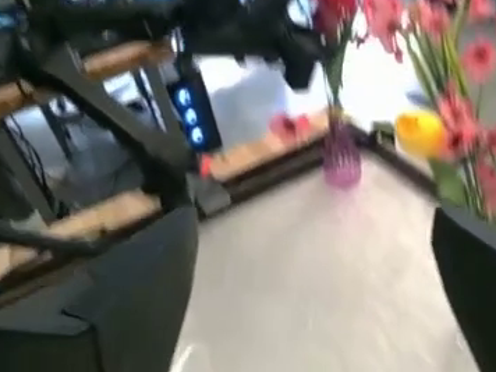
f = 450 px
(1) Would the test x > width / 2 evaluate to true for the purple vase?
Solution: Yes
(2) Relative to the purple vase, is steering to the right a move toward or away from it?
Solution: Toward
